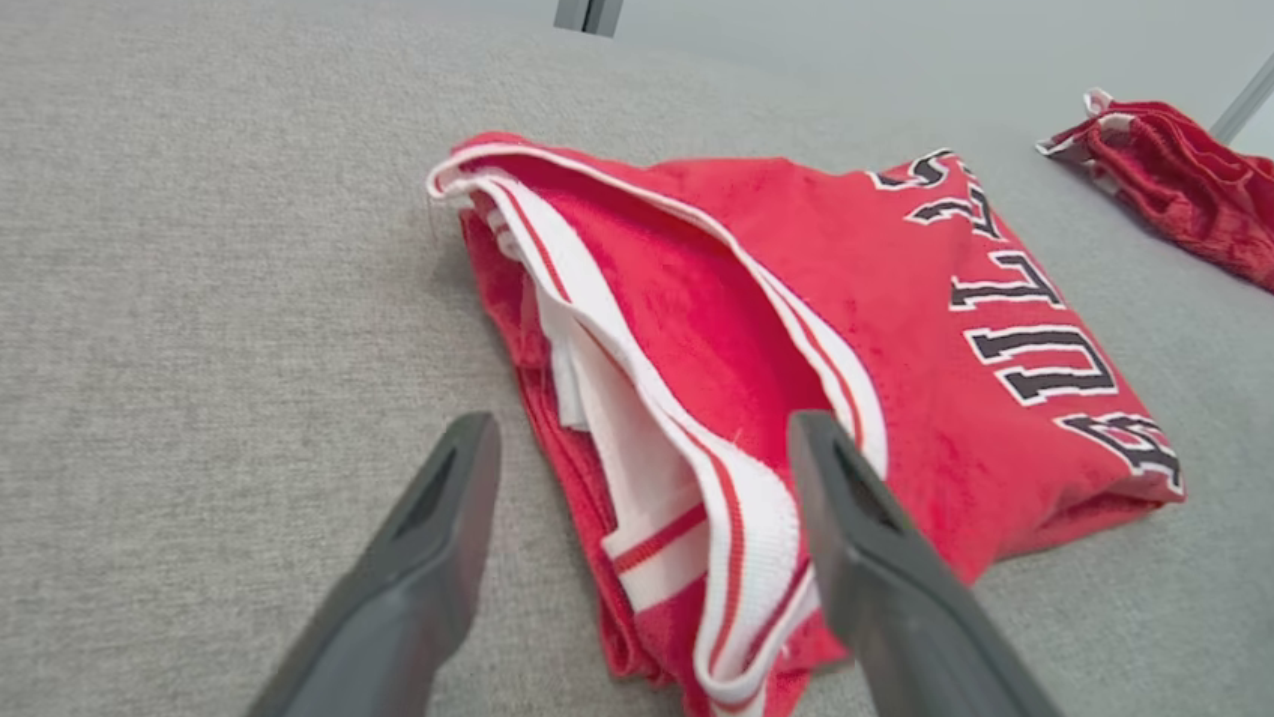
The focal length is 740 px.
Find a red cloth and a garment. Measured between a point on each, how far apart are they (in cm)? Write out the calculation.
Red cloth: at (1199, 188), depth ≈ 46.2 cm
Garment: at (718, 293), depth ≈ 19.2 cm
Difference in the image plane ≈ 33.8 cm
Depth difference = 46.2 − 19.2 = 27.0 cm
Distance = √(difference in the image plane² + depth difference²) = √(33.8² + 27.0²) = 43.3 cm
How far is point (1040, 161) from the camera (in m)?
0.517
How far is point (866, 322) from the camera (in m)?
0.199
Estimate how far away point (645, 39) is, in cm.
74.5
